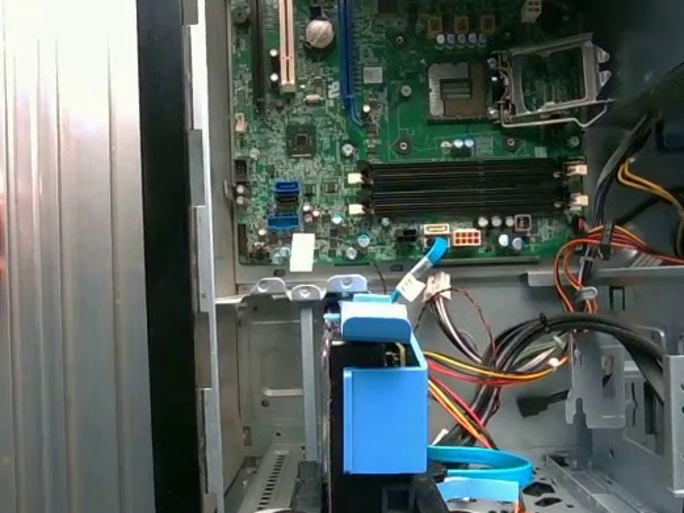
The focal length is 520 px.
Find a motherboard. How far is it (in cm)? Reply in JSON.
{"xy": [416, 99], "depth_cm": 36.2}
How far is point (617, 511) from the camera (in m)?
0.284
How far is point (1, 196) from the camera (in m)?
0.388
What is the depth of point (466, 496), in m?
0.198
